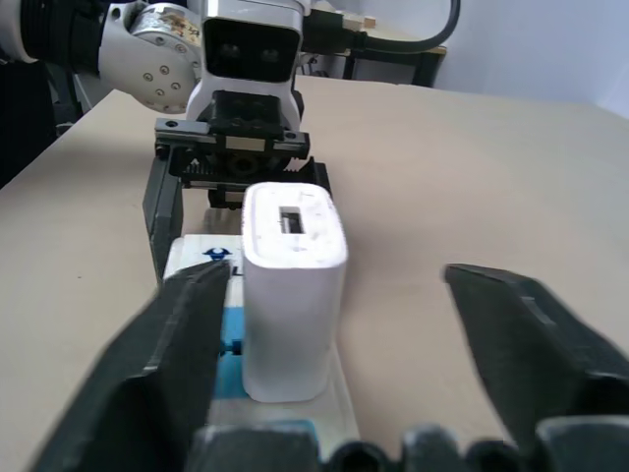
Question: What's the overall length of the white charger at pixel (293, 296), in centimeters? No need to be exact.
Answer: Roughly 7 centimeters at its longest.

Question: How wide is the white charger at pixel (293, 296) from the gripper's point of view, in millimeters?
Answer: I'd put it at 25 millimeters.

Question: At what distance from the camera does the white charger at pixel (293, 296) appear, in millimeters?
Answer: That's 95 millimeters.

